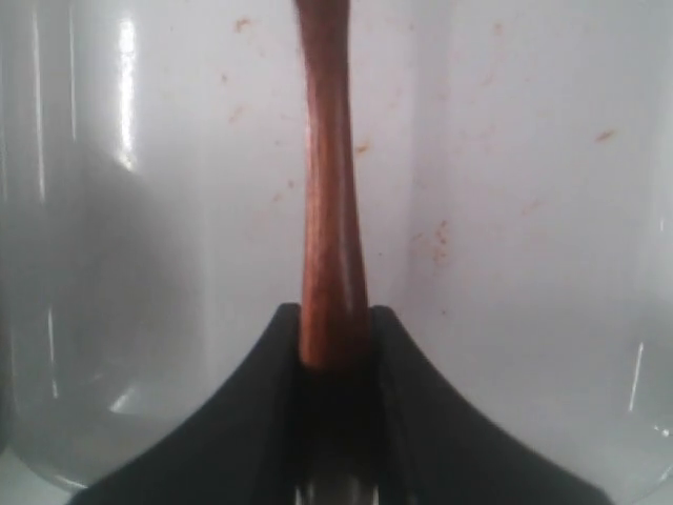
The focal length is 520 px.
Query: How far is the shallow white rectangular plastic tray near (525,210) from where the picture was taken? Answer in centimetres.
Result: Depth: 15.9 cm.
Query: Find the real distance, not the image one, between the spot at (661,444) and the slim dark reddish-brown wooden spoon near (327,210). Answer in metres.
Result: The distance is about 0.144 m.
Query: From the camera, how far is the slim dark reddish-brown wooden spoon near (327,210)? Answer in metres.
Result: Estimated at 0.100 m.
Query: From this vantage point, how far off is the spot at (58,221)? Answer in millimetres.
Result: The depth is 163 mm.
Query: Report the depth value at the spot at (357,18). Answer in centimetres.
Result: The depth is 15.5 cm.
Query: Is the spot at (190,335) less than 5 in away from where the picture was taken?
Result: no
